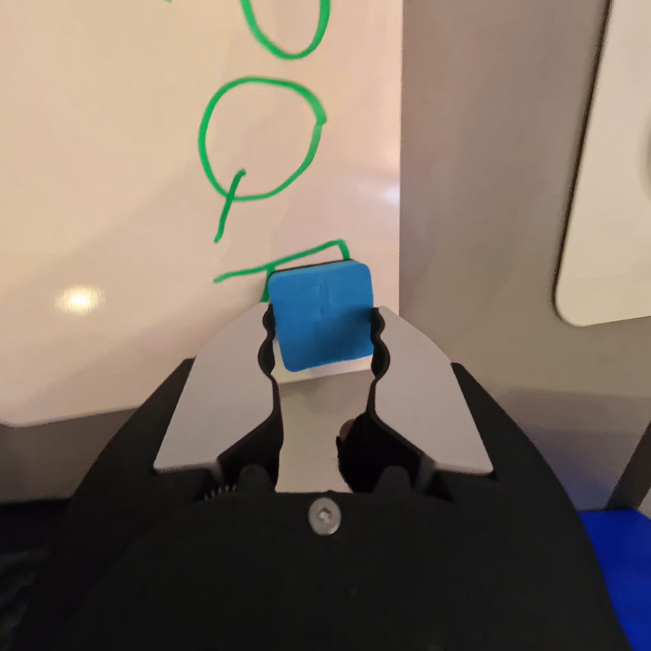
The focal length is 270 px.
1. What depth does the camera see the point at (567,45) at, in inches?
5.5 in
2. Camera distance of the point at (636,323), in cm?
20.6 cm
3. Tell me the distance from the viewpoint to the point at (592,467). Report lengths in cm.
24.7 cm
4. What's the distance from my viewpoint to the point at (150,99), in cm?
11.5 cm
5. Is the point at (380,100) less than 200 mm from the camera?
yes
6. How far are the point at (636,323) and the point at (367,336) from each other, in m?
0.222 m
